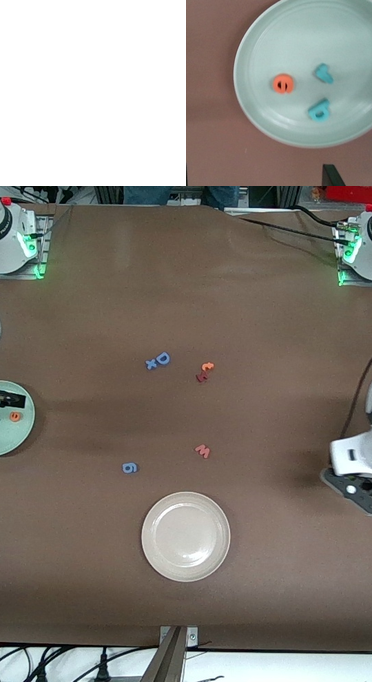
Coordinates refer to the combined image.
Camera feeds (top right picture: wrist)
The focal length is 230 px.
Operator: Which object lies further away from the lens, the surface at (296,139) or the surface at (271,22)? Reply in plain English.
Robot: From the camera's viewpoint, the farther of the surface at (296,139) and the surface at (271,22) is the surface at (296,139).
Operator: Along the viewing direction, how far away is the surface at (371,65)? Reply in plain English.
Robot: From where the picture was taken, the surface at (371,65) is about 28.1 cm away.
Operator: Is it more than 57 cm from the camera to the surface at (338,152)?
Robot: No.
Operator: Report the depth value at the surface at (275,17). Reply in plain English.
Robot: The distance between the lens and the surface at (275,17) is 24.8 cm.
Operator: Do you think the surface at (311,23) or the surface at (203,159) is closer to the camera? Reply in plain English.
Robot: Looking at the surface at (311,23) and the surface at (203,159), the camera sits closer to the surface at (311,23).
